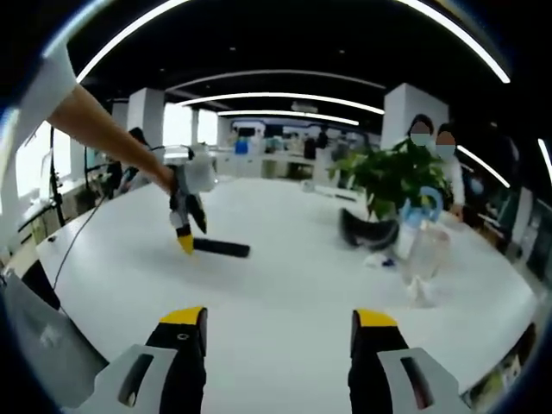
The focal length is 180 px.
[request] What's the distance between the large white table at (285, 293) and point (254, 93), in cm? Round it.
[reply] 491 centimetres.
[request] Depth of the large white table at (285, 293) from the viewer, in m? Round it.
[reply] 0.30 metres.
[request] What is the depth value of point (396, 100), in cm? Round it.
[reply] 205 centimetres.
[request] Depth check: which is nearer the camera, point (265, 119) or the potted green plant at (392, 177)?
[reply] The potted green plant at (392, 177).
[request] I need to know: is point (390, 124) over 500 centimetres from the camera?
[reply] No.
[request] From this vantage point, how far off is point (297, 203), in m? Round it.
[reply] 0.75 metres.
